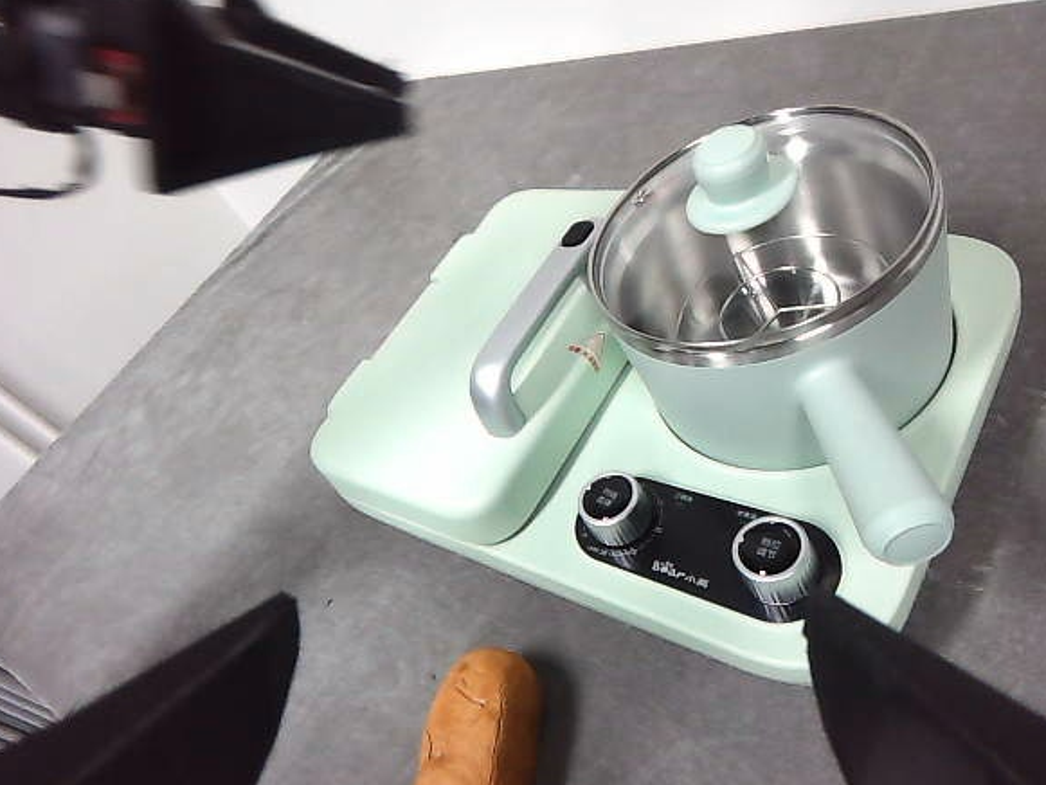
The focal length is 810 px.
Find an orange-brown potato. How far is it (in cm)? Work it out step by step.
Location: (476, 744)
Opposite edges: (422, 735), (536, 758)
Apparent size = sqrt((536 - 422)**2 + (758 - 735)**2) = 116 px
True size ~ 5.7 cm
Distance = focal length * true size / apparent size = 810 * 5.7 / 116 = 39.8 cm
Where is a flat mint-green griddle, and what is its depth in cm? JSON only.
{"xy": [431, 425], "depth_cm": 46.4}
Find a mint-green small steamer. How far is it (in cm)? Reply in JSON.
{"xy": [773, 416], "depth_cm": 35.5}
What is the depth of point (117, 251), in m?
1.42
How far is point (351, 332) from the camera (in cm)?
73.1
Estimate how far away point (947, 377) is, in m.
0.38
